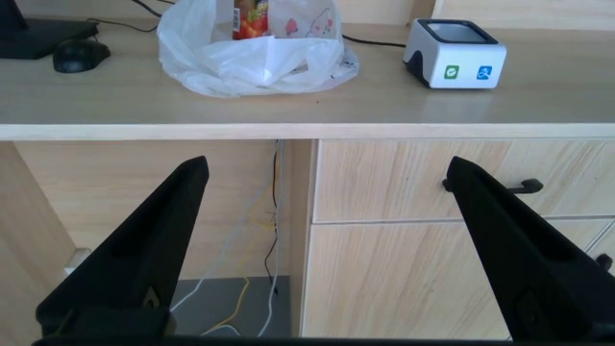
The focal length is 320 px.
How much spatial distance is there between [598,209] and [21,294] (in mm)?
1310

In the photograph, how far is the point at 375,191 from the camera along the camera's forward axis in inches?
15.48

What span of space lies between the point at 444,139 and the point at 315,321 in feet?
1.316

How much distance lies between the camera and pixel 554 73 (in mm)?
500

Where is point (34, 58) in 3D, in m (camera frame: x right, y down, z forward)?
(-0.402, -0.176, 0.452)

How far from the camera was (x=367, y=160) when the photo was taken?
0.361 metres

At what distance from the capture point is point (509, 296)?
0.307 feet

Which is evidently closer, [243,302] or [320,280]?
[320,280]

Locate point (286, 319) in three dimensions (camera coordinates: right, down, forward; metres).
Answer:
(-0.085, 0.494, 1.113)

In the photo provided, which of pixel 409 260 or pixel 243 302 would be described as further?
pixel 243 302

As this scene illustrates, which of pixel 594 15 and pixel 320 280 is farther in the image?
pixel 594 15

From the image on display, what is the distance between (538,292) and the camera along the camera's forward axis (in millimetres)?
81

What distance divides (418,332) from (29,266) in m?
1.040

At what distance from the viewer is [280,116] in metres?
0.330

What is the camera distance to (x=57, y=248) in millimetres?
972

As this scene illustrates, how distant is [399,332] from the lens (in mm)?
618

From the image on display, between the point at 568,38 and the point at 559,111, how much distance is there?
47.7 centimetres
